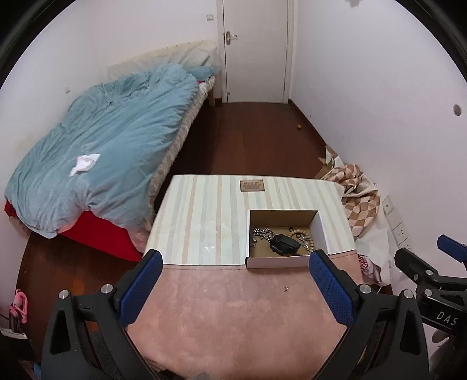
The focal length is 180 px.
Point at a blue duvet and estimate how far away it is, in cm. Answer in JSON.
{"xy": [102, 152], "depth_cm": 45.2}
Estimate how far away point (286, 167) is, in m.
1.32
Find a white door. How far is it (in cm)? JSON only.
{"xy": [255, 50], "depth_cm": 166.3}
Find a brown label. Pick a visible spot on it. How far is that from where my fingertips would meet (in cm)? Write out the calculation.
Where the fingertips would meet: pixel (234, 245), depth ≈ 13.1 cm
Brown label: pixel (252, 185), depth ≈ 56.8 cm
Forward = object depth - fingertip depth = 56.8 - 13.1 = 43.7 cm
Right of the fingertips ≈ 5.8 cm
Down from the fingertips ≈ -7.7 cm
Distance = √(forward² + right² + down²) = √(43.7² + 5.8² + (-7.7)²) = 44.8 cm
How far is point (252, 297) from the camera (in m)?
0.35
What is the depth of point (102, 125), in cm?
76.1
